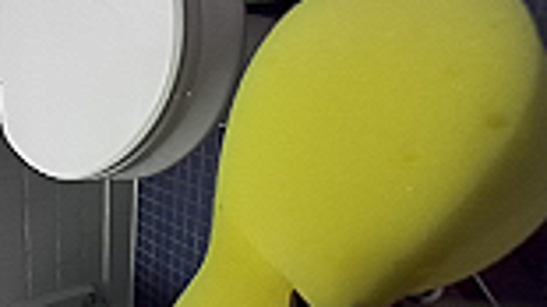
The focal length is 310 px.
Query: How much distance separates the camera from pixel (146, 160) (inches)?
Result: 15.6
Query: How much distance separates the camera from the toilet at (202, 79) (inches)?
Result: 13.0
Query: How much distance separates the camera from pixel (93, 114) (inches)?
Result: 15.0
